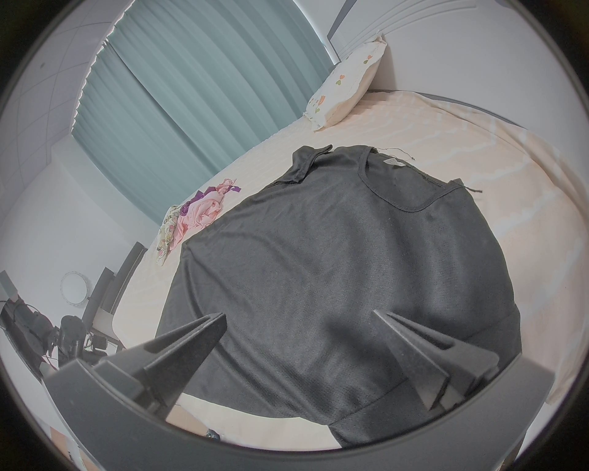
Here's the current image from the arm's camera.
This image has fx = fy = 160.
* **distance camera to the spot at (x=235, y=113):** 121 cm
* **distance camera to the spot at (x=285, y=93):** 112 cm
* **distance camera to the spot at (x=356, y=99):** 44 cm
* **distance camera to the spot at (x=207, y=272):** 30 cm
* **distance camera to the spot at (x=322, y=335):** 13 cm
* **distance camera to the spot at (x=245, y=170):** 73 cm
